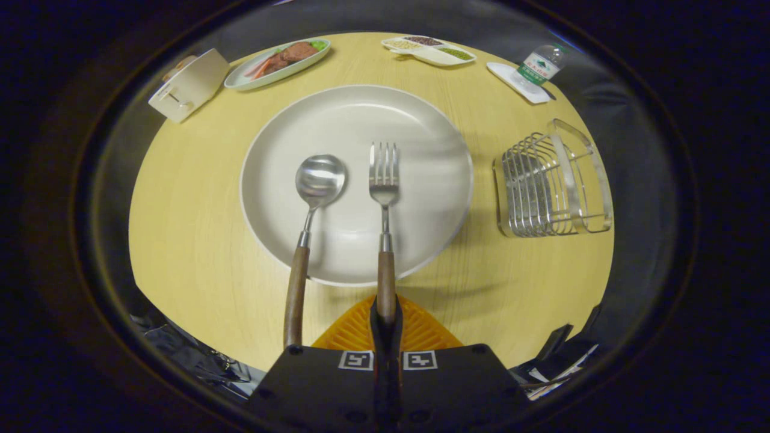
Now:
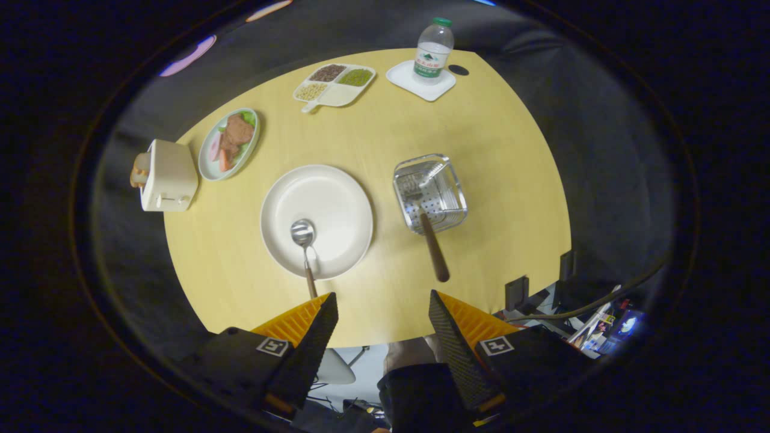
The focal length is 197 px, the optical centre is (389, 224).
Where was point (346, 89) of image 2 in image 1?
[445, 55]
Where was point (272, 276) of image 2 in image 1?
[227, 244]
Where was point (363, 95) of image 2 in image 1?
[462, 67]
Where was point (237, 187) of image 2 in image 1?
[254, 104]
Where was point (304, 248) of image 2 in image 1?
[312, 206]
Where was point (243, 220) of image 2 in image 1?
[233, 143]
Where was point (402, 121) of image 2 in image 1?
[502, 104]
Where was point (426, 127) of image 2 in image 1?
[525, 120]
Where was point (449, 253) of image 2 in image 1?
[532, 280]
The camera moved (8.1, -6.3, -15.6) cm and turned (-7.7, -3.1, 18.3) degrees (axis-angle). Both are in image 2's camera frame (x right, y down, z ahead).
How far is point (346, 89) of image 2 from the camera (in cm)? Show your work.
Same point in image 1: (445, 55)
Lens distortion: too large to triangulate
Estimated depth ≈ 31.1 cm
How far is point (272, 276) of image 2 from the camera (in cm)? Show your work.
Same point in image 1: (227, 244)
Lens distortion: too large to triangulate
Estimated depth ≈ 32.5 cm
